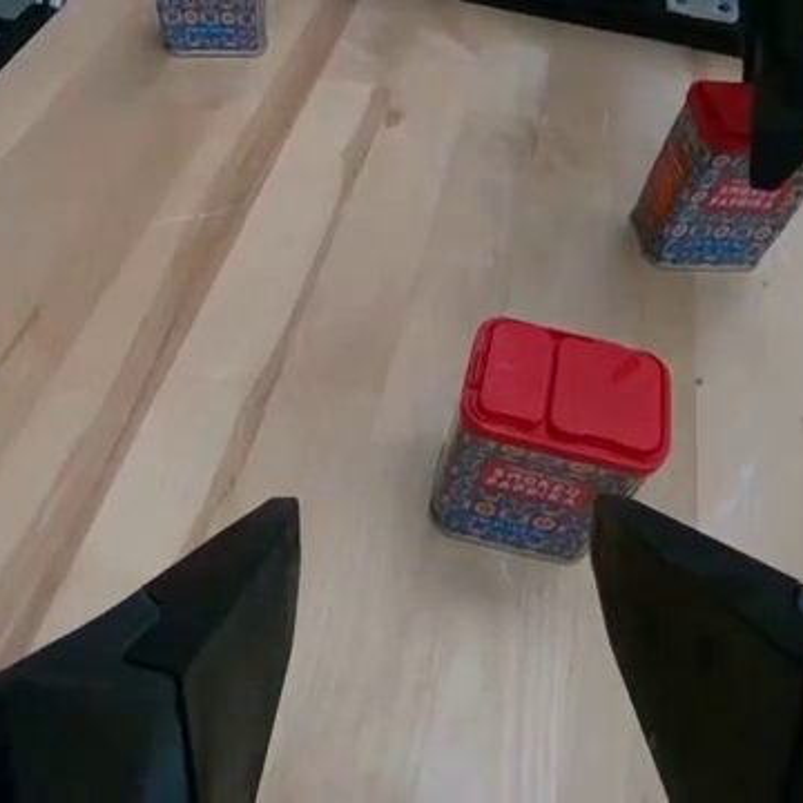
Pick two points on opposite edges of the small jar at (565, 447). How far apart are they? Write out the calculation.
Actual span ≈ 6.1 cm
Endpoints: (458, 421), (653, 470)
Apparent span = √((653 - 458)² + (470 - 421)²) = 201 px
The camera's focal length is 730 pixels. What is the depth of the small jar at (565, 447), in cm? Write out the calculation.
Depth = focal length · actual span / apparent span = 730 · 6.1 / 201 = 22.2 cm
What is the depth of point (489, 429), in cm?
22.3
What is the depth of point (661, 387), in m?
0.233
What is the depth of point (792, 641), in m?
0.064
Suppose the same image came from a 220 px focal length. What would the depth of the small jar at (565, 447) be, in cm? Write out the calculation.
Depth = focal length · actual span / apparent span = 220 · 6.1 / 201 = 6.7 cm
